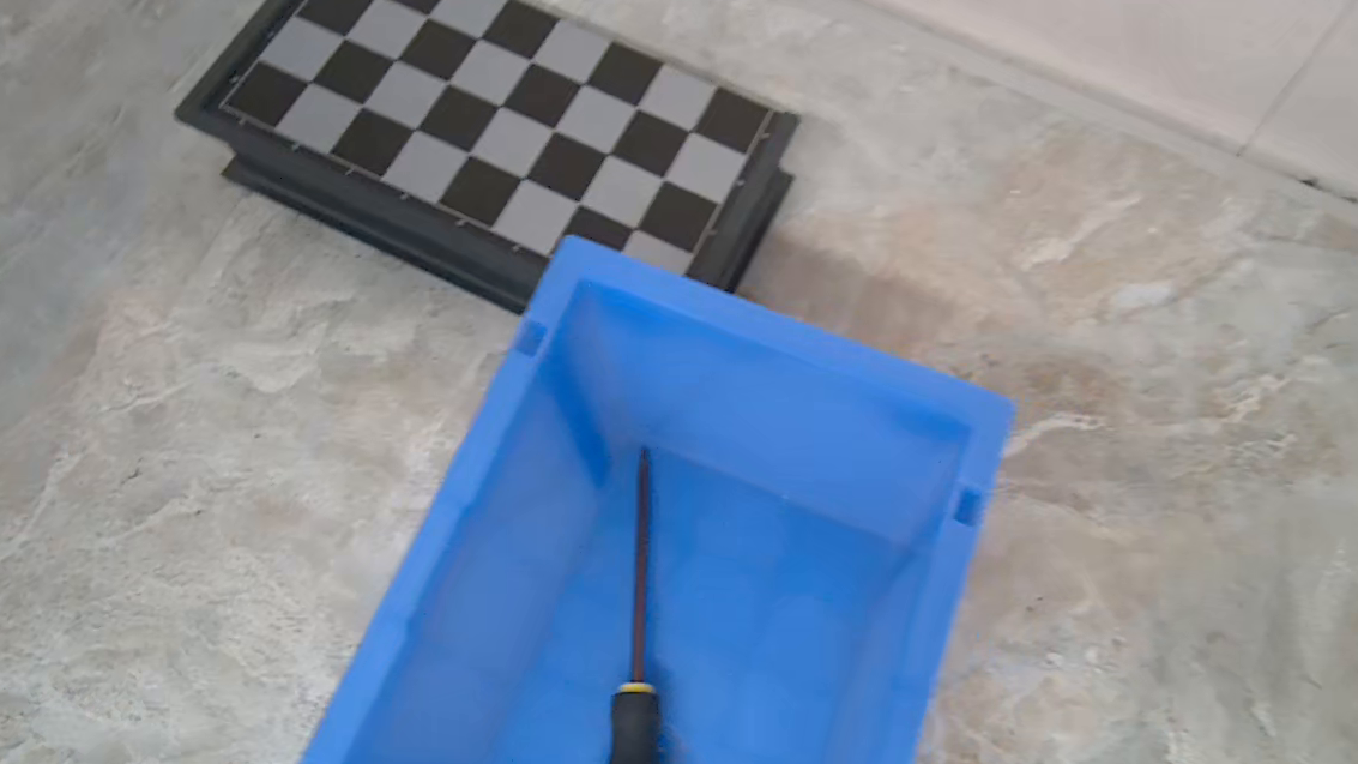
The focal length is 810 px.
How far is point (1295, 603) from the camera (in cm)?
35.4
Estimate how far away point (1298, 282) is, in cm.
40.8
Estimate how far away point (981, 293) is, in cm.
40.3
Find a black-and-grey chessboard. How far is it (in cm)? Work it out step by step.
Location: (442, 116)
Edges: (239, 37), (752, 251)
Size in pixels = sqrt((752 - 239)^2 + (251 - 37)^2) = 556 px
True size ≈ 27.2 cm
Distance from the camera = focal length * true size / size in pixels = 810 * 27.2 / 556 = 39.6 cm
